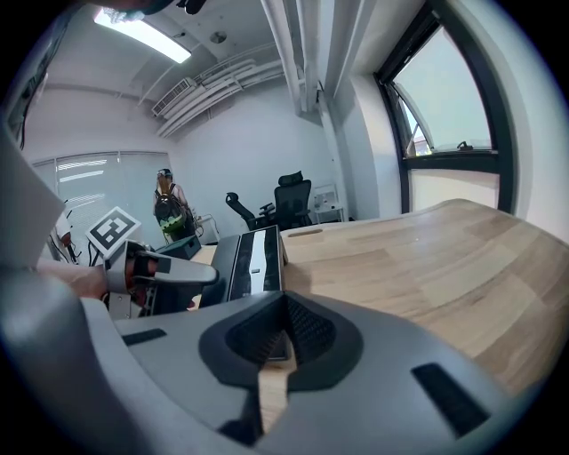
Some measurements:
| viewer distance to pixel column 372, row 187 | 111 centimetres. |
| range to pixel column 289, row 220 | 159 centimetres. |
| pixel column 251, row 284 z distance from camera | 16 centimetres. |
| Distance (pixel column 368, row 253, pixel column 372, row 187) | 118 centimetres. |
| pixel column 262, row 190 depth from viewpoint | 222 centimetres. |
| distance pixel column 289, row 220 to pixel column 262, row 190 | 93 centimetres. |
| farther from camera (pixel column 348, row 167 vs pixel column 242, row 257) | Pixel column 348, row 167. |
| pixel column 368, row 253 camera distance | 23 centimetres. |
